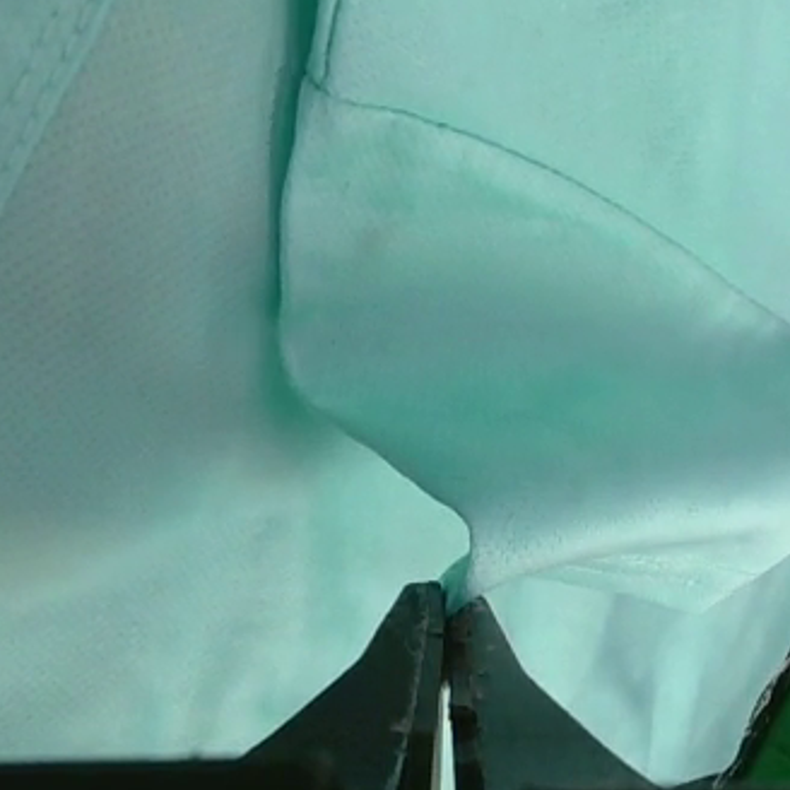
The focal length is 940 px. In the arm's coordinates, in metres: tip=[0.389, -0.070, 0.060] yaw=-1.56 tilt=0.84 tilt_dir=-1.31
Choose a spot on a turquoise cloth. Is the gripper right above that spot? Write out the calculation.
Turquoise cloth: pixel (309, 246)
Going straight down, the gripper lands at: (267, 480)
Error right in the picture: about 0.012 m
Error up in the picture: about 0.043 m
Picture right, in the arm's axes = (cos(yaw), sin(yaw)) = (cos(-1.56), sin(-1.56)) = (0.011, -1.000)
Picture up, in the arm's axes = (-sin(yaw), cos(yaw)) = (1.000, 0.011)
Move = error right * picture right + error up * picture up = 0.012 * (0.011, -1.000) + 0.043 * (1.000, 0.011) = (0.043, -0.012) m
New position = tip + move = (0.389, -0.070) + (0.043, -0.012) = (0.432, -0.082) m
Distance to move = sqrt(0.043^2 + (-0.012)^2) = 0.045 m
Lined up (within 0.02 m)? 0.045 >= 0.02, so no
